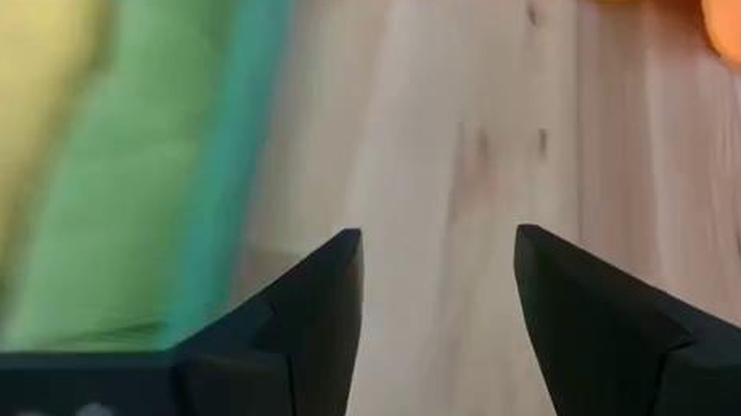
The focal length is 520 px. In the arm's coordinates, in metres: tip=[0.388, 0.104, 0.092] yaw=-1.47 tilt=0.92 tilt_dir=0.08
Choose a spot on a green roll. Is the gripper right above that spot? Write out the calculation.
Green roll: at (127, 154)
Spot straight below the gripper: (412, 350)
Error right in the image ~ -0.091 m
Error up in the image ~ 0.045 m
Image right, in the arm's axes = (cos(yaw), sin(yaw)) = (cos(-1.47), sin(-1.47)) = (0.101, -0.995)
Image up, in the arm's axes = (-sin(yaw), cos(yaw)) = (0.995, 0.101)
Move = error right * image right + error up * image up = -0.091 * (0.101, -0.995) + 0.045 * (0.995, 0.101) = (0.036, 0.095) m
Goal = tip + move = (0.388, 0.104) + (0.036, 0.095) = (0.424, 0.199) m
Distance to move = sqrt(0.036**2 + 0.095**2) = 0.102 m
Lined up (within 0.02 m)? 0.102 >= 0.02, so no
